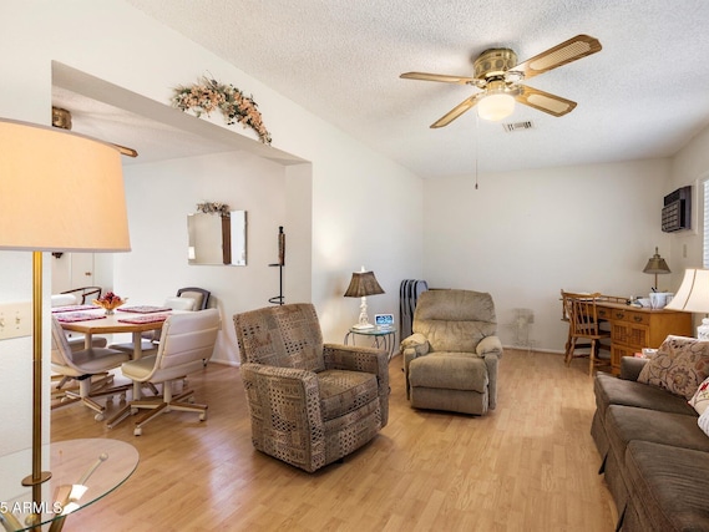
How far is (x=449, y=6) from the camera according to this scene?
193 centimetres

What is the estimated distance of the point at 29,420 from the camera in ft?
5.26

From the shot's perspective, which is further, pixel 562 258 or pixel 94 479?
pixel 562 258

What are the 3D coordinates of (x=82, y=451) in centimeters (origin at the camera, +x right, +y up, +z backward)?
(-95, -65, -138)

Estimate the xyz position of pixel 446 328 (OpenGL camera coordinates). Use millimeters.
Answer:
(917, -616, -3702)

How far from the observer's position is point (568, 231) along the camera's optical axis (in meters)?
5.17

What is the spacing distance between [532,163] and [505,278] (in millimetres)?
1666

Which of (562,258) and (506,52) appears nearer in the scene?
(506,52)

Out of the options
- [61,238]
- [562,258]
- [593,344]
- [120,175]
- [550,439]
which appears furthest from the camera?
[562,258]

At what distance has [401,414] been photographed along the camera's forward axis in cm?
321

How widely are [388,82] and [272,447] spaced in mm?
2650

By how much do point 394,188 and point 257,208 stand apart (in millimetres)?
1815

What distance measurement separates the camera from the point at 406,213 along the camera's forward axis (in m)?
5.54

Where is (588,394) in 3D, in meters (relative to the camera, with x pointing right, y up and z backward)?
(2.30, -1.26, -3.61)

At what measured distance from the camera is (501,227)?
18.3ft

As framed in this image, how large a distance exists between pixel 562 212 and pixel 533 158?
97cm

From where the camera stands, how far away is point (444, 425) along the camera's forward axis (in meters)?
2.98

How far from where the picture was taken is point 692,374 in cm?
220

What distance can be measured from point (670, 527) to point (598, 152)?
4.37 metres

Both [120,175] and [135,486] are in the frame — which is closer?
[120,175]

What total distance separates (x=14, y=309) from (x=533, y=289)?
5.50 meters

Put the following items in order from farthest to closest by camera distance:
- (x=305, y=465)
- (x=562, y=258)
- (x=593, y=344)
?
(x=562, y=258) → (x=593, y=344) → (x=305, y=465)

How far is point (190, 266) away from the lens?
16.7ft
